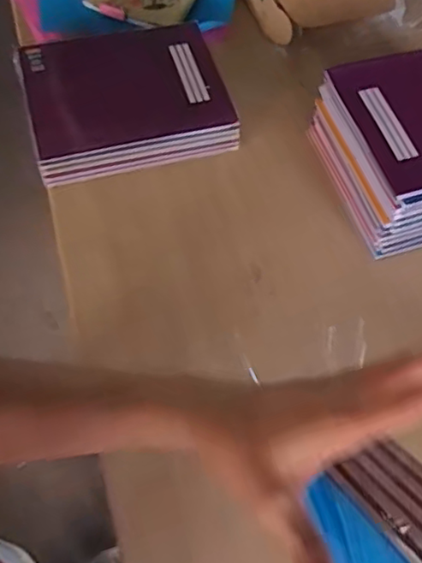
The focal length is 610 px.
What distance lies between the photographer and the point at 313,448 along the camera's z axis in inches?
12.32

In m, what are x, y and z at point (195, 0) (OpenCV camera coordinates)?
(-0.027, -0.473, 0.987)

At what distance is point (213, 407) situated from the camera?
347mm

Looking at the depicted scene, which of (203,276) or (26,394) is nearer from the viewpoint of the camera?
(26,394)

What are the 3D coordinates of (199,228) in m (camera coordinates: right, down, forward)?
(-0.015, -0.068, 0.771)

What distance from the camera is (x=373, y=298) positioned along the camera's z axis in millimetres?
748

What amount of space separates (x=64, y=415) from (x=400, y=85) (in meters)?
0.592

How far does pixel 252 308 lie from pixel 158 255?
133mm

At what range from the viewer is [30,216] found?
7.013 ft

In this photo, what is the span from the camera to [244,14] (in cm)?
96.0

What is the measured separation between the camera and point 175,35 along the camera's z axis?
0.853m

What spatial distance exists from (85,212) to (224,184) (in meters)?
0.188

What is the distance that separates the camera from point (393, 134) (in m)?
0.709

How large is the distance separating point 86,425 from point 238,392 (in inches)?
3.54

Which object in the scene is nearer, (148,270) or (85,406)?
(85,406)

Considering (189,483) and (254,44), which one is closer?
(189,483)

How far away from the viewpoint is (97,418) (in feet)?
1.189

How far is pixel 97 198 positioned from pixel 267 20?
40.6 centimetres

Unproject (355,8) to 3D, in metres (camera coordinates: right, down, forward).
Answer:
(0.229, -0.433, 0.918)

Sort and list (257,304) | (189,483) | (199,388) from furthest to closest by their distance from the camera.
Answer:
(257,304)
(189,483)
(199,388)

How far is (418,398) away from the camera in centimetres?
30.3

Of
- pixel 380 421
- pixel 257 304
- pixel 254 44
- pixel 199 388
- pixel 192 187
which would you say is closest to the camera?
pixel 380 421

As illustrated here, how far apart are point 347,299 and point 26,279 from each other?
1675 mm
